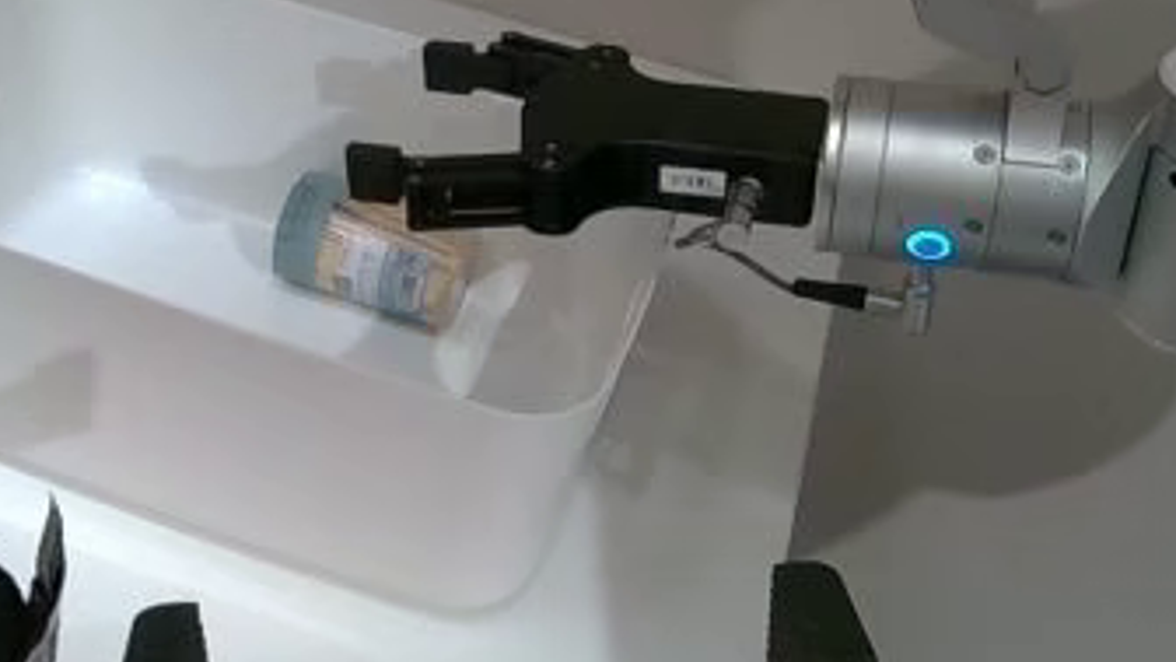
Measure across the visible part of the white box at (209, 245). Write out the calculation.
Real size: about 21.9 cm
Edges: (118, 500), (296, 6)
Size in the image = sqrt((296 - 118)^2 + (500 - 6)^2) = 525 px
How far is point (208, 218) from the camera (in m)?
0.653
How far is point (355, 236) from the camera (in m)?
0.602
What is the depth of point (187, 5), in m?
0.606
